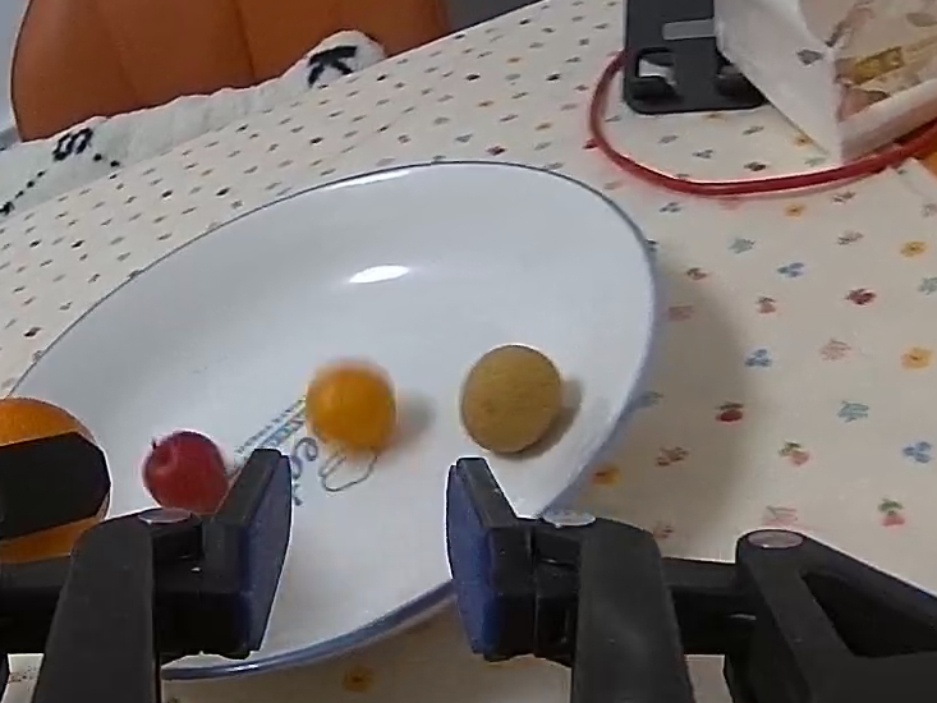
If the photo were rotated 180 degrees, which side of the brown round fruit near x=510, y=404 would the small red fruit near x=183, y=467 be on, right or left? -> right
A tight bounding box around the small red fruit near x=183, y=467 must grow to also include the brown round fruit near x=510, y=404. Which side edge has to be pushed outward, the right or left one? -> right
